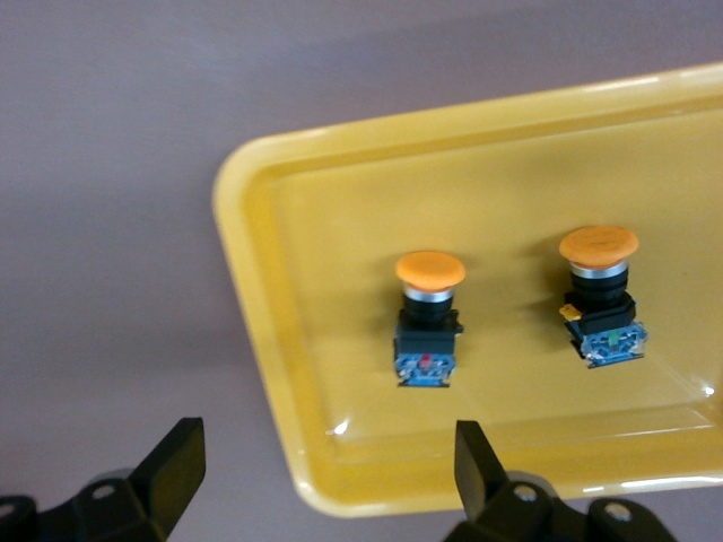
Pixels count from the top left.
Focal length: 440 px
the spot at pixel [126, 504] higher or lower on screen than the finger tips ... Lower.
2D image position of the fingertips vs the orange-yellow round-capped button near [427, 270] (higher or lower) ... Lower.
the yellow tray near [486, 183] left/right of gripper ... Right.
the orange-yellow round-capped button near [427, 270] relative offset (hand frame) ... Right by 0.05 m, up by 0.05 m, forward by 0.09 m.
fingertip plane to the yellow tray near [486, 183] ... 0.10 m.
